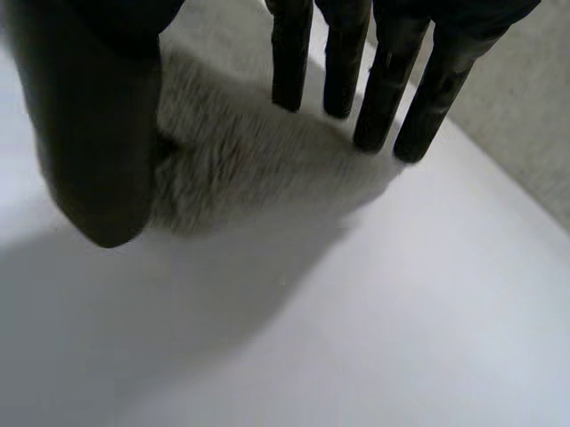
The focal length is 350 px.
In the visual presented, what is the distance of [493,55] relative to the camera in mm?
521

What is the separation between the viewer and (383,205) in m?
0.373

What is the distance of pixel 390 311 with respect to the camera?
0.308 m

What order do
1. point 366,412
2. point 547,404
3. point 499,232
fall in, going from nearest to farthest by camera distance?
point 366,412 < point 547,404 < point 499,232

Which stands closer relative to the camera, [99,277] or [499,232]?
[99,277]

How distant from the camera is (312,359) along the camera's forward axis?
0.843 feet

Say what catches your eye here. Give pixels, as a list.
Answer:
- towel (241, 161)

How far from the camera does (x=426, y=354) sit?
30.2 cm

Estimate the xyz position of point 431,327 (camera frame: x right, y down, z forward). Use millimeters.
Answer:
(137, 107, 319)

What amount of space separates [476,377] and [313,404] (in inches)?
6.70

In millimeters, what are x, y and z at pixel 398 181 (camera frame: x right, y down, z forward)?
(136, -35, 410)

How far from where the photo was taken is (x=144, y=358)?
8.44 inches

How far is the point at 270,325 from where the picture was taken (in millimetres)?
257

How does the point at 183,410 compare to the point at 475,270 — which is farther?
the point at 475,270

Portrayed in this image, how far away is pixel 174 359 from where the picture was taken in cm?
22.0

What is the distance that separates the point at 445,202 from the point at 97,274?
38.2 centimetres

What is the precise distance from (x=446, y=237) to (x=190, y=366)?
0.305 m

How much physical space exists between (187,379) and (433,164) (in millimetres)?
394
